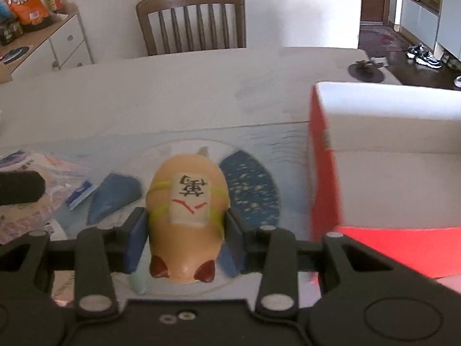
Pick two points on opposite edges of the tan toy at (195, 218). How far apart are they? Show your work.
Physical size ≈ 3.2 cm
Endpoints: (149, 221), (223, 217)
Size in the image = sqrt((223 - 149)^2 + (221 - 217)^2) = 74 px
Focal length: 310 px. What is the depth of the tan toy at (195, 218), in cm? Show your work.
Distance from the camera = focal length * physical size / size in the image = 310 * 3.2 / 74 = 13.4 cm
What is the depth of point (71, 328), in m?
0.048
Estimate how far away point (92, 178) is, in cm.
43.8
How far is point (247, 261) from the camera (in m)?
0.097
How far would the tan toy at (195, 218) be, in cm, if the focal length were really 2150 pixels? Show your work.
Distance from the camera = focal length * physical size / size in the image = 2150 * 3.2 / 74 = 93.0 cm
